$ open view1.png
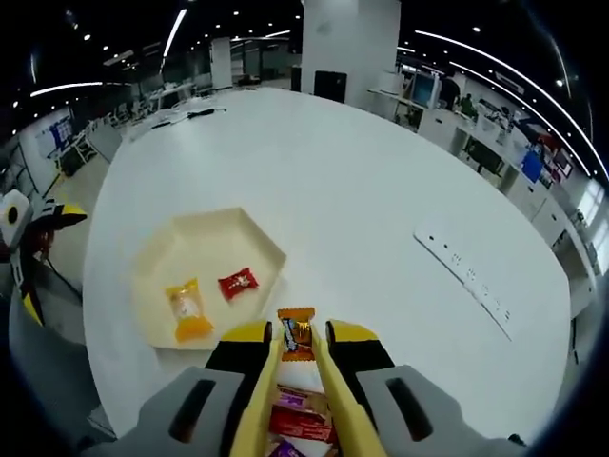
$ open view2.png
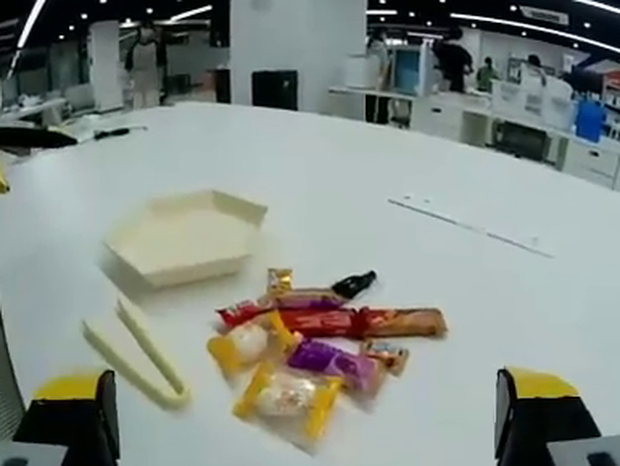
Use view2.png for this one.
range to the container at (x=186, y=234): 44.4 centimetres.
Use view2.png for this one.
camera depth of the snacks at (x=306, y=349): 25.8 centimetres.
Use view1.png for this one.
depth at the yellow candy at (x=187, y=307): 18.7 centimetres.
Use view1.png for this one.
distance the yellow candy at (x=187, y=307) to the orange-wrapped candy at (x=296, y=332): 14.1 centimetres.
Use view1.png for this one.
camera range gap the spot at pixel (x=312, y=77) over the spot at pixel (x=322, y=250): 199.5 centimetres.
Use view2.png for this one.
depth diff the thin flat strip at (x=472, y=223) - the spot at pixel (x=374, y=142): -44.5 centimetres.
